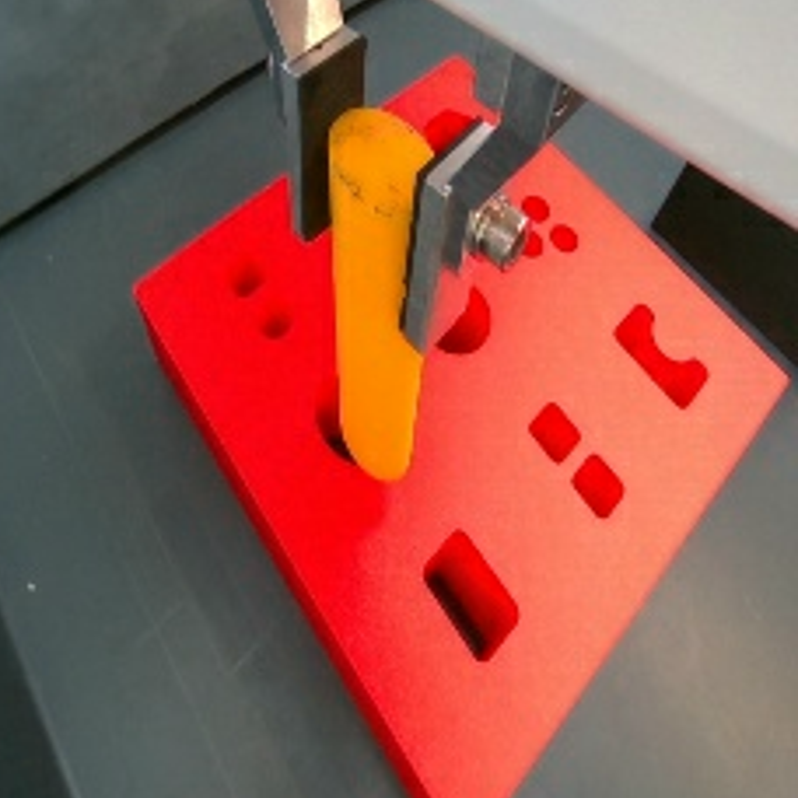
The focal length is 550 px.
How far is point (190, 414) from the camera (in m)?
0.295
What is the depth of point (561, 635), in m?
0.212
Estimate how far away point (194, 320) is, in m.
0.262
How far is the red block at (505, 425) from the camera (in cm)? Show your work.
Physical span ≈ 23.6 cm
Edges: (278, 558), (714, 305)
Apparent span = √((714 − 278)² + (558 − 305)²) = 504 px
Depth = focal length × physical span / apparent span = 550 × 23.6 / 504 = 25.8 cm
